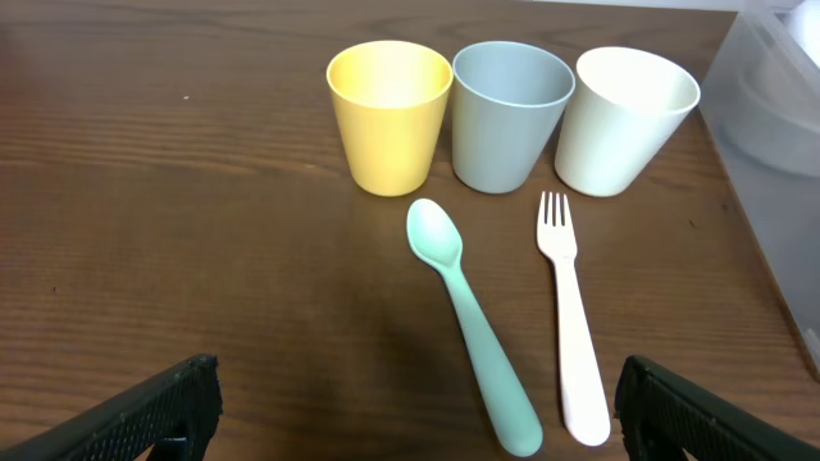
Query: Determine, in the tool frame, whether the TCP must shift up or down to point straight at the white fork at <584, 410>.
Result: Down
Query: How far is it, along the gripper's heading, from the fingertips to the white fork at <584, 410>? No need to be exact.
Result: About 7 cm
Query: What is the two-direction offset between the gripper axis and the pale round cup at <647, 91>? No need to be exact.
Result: Right by 16 cm / up by 3 cm
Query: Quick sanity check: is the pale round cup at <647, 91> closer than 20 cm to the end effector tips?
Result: No
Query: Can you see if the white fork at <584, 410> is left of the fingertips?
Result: No
